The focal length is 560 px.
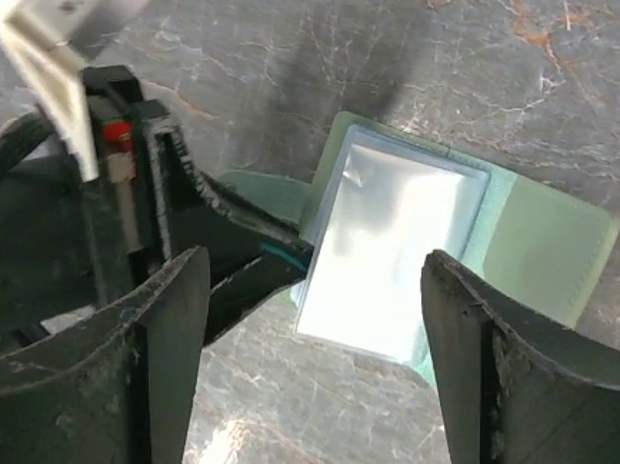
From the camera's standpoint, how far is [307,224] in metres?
0.288

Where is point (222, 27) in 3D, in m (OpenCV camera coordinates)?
(-0.048, -0.111, 0.299)

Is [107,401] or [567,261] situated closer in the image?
[107,401]

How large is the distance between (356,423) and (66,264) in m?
0.170

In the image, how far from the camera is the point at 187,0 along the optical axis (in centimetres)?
30.7

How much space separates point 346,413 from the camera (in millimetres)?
289

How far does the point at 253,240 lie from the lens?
0.771ft

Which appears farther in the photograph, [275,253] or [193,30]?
[193,30]

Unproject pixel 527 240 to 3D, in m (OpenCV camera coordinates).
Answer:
(0.096, 0.004, 0.245)

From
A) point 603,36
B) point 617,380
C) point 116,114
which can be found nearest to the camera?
point 617,380

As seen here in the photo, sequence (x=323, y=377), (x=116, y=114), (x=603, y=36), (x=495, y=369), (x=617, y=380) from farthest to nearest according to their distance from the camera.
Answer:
1. (x=323, y=377)
2. (x=603, y=36)
3. (x=116, y=114)
4. (x=495, y=369)
5. (x=617, y=380)

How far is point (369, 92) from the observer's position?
0.882 ft

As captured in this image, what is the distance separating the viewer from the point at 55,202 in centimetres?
18.0

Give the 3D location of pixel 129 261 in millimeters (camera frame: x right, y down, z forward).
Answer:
(-60, 10, 188)

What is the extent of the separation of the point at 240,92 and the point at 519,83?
0.142m

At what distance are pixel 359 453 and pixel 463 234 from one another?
4.89 inches

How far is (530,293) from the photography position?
0.810 feet

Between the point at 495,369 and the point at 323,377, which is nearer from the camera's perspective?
the point at 495,369

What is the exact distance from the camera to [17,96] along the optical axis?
1.204 ft

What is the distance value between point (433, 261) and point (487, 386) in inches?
1.80

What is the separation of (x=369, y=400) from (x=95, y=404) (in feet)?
0.735

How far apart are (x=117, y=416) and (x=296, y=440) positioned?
0.235 m

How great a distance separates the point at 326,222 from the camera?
26.3 centimetres
